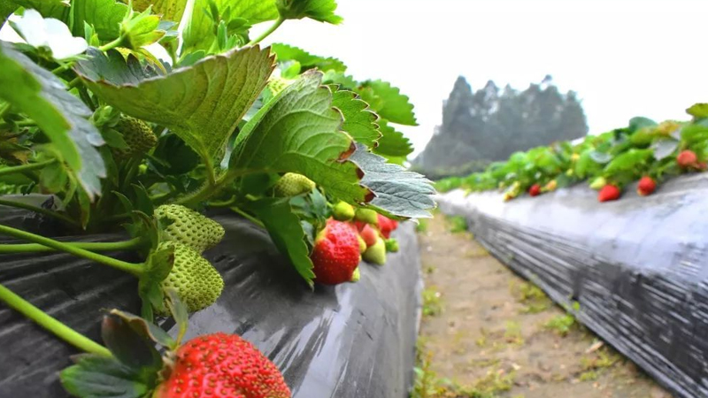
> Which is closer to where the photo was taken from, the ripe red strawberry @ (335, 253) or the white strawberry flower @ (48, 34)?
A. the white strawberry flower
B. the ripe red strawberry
A
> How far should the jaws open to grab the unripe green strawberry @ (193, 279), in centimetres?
2.3 centimetres
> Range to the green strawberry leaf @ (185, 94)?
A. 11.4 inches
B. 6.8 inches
A
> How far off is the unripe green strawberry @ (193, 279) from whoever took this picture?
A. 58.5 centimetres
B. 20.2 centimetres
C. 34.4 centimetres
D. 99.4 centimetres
C
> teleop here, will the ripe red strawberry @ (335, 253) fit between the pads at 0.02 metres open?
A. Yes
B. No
B
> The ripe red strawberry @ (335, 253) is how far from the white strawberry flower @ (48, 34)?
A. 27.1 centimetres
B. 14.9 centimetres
A
